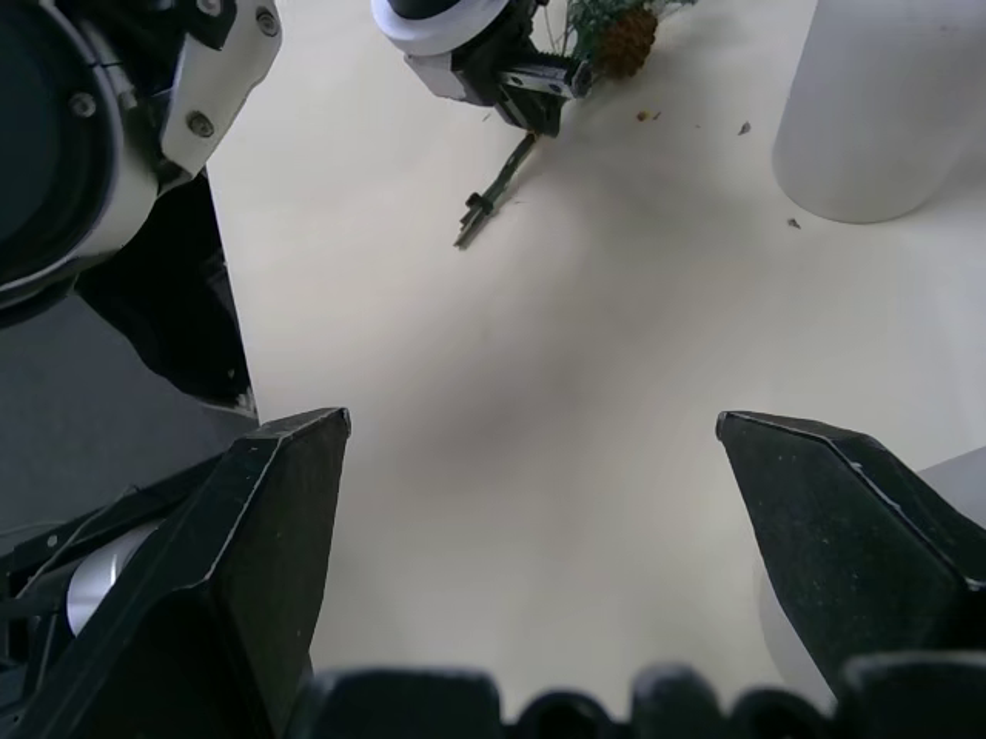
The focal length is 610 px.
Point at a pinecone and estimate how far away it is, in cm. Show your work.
Pixel: (621, 53)
Endpoints: (603, 31), (648, 53)
Size in the image = √((648 − 603)² + (53 − 31)²) = 50 px
Real size ≈ 2.6 cm
Depth = focal length × real size / size in the image = 610 × 2.6 / 50 = 31.7 cm
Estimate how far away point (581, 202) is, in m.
0.293
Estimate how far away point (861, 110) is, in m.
0.246
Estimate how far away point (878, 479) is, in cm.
6.8
